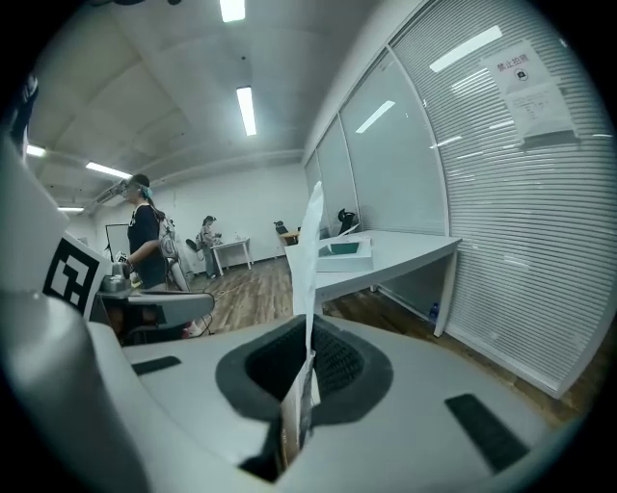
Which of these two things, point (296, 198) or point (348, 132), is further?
point (296, 198)

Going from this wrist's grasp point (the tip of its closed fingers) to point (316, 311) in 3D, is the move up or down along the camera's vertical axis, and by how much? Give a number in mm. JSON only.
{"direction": "down", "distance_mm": 199}

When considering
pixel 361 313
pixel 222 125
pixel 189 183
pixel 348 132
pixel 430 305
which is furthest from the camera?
pixel 189 183

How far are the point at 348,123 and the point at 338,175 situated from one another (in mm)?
739

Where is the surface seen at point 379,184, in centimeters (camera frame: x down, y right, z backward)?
(-59.5, 71.1, -130.4)

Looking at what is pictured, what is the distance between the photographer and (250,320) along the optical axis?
4.836 feet

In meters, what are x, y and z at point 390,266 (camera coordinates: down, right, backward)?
(0.086, 0.328, -0.527)

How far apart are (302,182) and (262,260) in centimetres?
237.2

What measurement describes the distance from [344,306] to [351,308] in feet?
0.281

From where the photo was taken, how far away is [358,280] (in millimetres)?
504

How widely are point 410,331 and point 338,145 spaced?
91.25 inches

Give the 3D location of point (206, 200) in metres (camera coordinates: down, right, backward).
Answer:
(-1.159, -2.670, -3.346)

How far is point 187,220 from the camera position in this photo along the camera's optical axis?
3304mm

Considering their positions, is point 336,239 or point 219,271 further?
point 219,271

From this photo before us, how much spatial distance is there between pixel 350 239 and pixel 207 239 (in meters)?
3.278

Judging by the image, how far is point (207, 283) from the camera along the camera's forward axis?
278.9 cm

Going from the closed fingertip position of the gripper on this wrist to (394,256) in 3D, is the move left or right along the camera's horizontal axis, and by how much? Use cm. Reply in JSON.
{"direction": "right", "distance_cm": 41.4}

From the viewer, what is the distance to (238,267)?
371.3cm

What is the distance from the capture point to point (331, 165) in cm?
217.7

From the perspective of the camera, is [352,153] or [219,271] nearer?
[352,153]

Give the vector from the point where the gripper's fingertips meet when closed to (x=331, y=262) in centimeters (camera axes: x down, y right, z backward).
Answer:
(1.9, 10.1, -46.7)

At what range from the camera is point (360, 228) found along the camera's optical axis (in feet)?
5.973

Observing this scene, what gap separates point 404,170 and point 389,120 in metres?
0.473

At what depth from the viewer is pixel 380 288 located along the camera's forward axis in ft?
5.356

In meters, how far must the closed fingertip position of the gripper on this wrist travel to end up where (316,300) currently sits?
0.409

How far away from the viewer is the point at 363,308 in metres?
1.407

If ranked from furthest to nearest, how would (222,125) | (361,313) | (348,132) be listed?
1. (222,125)
2. (348,132)
3. (361,313)
